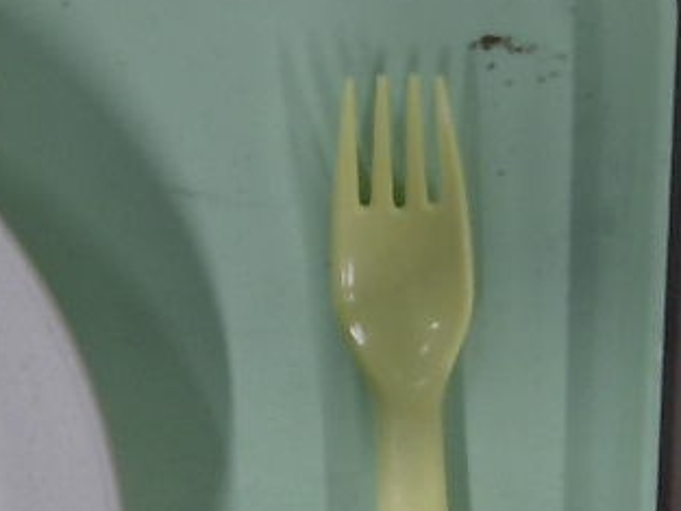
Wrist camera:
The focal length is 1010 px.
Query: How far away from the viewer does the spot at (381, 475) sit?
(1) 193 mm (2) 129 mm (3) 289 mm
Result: (1)
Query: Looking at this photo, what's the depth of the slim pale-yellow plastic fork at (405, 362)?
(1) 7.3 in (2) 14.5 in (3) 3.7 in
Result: (1)
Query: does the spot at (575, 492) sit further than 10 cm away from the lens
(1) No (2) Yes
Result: (2)
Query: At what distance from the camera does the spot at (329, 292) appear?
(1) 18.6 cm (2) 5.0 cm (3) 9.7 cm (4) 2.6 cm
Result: (1)
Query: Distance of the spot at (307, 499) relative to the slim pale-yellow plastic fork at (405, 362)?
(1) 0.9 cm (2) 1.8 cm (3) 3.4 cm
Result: (3)
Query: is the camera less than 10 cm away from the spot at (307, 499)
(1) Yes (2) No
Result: (2)
